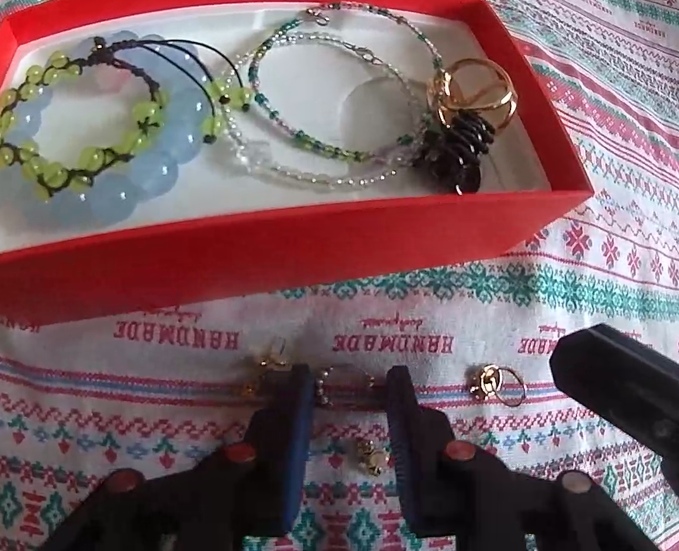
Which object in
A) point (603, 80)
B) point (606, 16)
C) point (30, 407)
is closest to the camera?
point (30, 407)

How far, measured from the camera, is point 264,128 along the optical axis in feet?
0.328

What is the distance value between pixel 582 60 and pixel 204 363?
11.74 inches

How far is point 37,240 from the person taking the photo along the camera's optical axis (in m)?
0.073

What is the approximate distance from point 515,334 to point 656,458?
0.135 meters

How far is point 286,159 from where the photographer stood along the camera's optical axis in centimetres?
9.9

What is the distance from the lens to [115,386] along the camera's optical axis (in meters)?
0.103

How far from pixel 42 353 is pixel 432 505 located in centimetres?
12.0

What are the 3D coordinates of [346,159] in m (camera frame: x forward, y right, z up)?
(0.104, 0.002, 0.032)

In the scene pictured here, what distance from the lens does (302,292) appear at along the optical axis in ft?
0.400

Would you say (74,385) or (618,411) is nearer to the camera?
(618,411)

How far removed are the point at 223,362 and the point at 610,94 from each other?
29.0 cm

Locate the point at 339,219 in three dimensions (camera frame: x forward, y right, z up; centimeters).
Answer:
(7.8, 0.0, 1.1)

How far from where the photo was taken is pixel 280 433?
3.33 inches

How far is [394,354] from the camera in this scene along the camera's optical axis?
4.83 inches

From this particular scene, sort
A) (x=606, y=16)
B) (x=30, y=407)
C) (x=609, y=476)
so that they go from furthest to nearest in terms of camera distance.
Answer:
1. (x=606, y=16)
2. (x=609, y=476)
3. (x=30, y=407)

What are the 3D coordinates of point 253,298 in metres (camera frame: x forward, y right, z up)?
(0.119, -0.027, -0.007)

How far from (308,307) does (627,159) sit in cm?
22.4

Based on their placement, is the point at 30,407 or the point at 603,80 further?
the point at 603,80

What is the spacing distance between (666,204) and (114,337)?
1.036 ft

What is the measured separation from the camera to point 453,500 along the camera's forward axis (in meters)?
0.065

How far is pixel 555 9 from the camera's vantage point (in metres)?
0.227

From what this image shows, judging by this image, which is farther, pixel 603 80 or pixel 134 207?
pixel 603 80
